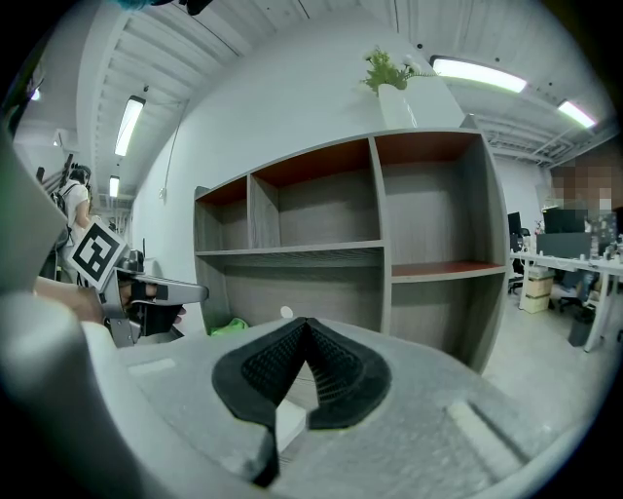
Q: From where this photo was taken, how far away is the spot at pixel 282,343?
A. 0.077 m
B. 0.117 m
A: A
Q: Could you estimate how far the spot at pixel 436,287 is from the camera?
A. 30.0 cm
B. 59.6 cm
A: A
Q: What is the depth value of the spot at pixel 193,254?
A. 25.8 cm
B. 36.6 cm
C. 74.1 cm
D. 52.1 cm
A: C
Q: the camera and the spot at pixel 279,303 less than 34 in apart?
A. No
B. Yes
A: B
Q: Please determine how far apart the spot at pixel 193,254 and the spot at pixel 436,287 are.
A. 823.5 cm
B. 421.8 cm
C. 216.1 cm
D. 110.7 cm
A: D
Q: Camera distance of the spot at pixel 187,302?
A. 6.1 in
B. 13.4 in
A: A
